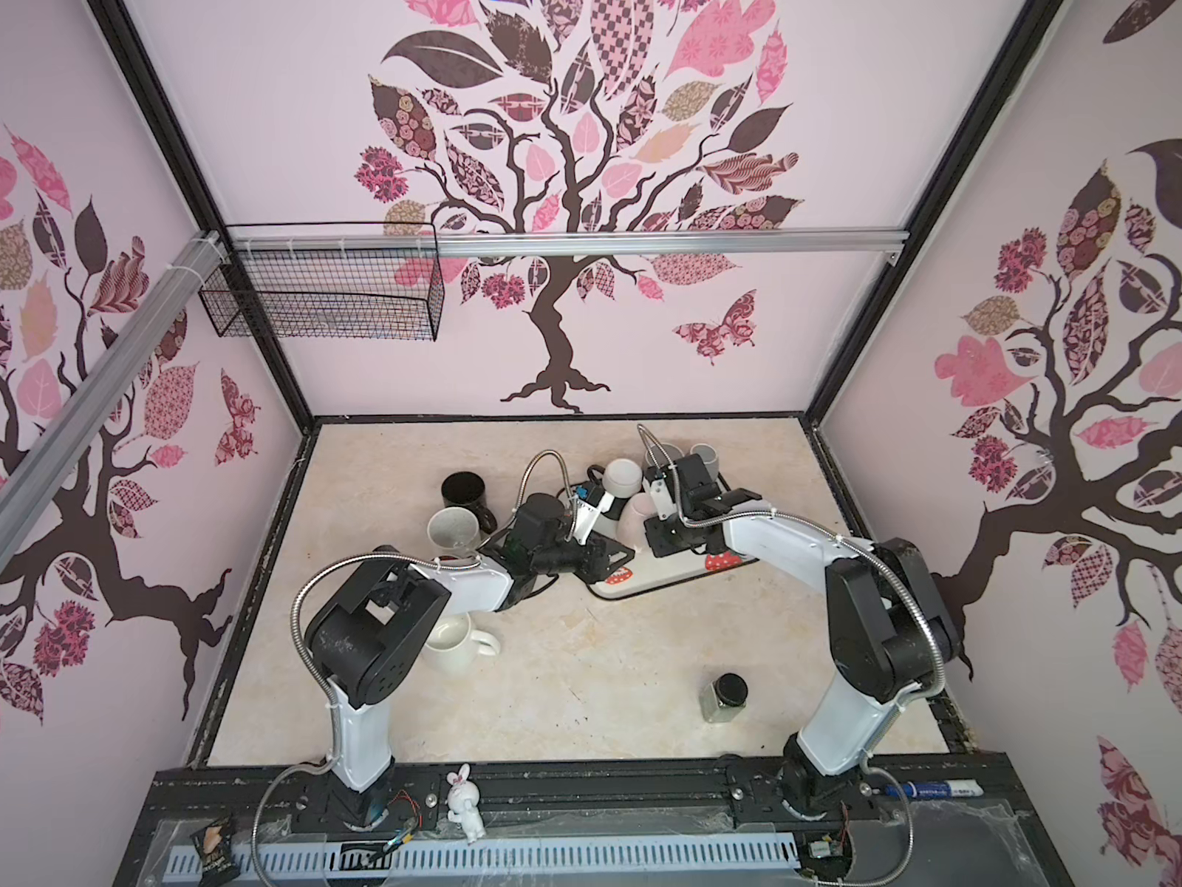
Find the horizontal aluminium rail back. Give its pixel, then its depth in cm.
(541, 242), 94.5 cm
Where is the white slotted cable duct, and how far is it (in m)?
(768, 851), 0.721 m
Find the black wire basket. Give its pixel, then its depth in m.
(298, 280), 0.962 m
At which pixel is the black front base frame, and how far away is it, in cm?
(909, 819), 73.0 cm
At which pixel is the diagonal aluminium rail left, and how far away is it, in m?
(205, 255), 0.845 m
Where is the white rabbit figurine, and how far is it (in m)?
(464, 792), 0.736 m
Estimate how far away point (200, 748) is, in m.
0.838
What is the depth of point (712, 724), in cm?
81.8
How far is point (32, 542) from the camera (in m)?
0.593
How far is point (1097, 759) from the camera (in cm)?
66.1
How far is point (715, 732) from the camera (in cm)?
81.8
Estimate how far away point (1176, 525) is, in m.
0.573
